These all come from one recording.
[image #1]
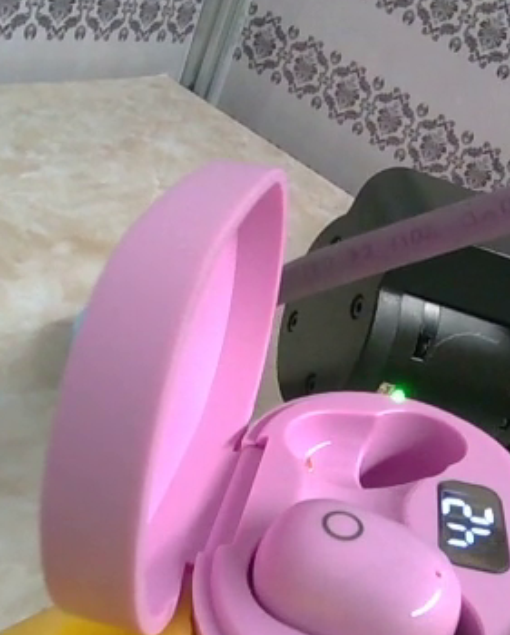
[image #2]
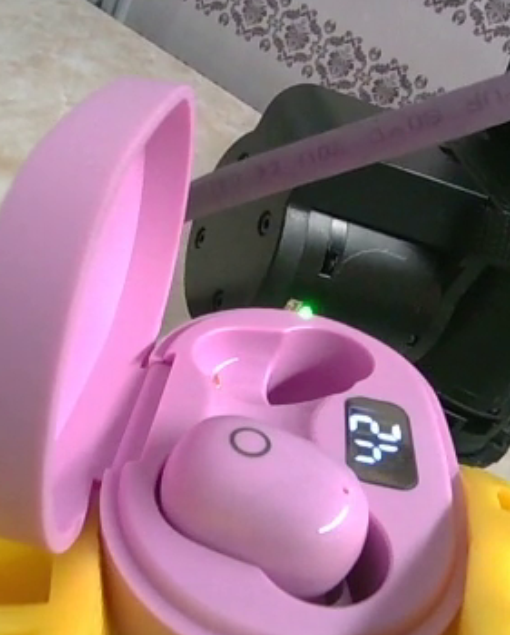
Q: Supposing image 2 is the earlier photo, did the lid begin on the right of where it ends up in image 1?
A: No.
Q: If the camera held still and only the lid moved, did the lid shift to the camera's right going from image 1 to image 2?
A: No.
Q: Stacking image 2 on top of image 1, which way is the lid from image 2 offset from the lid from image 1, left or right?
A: Left.
